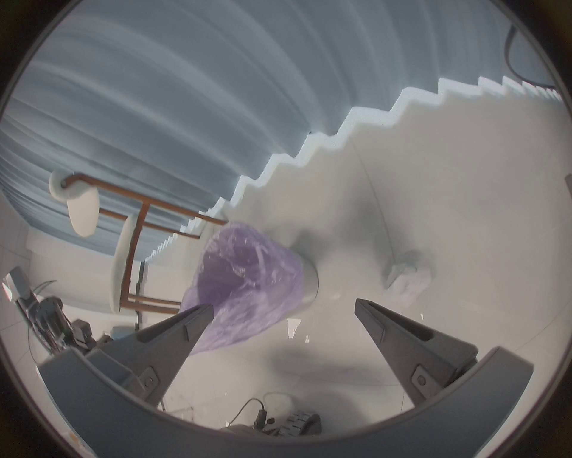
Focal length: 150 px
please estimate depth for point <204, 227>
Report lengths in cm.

~92.0 centimetres

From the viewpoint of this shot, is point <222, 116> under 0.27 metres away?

no

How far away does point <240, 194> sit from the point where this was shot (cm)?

~75.8 centimetres

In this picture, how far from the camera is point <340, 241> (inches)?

~15.9 inches

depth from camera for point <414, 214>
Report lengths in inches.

~11.9 inches

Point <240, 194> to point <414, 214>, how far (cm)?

~72.0 centimetres

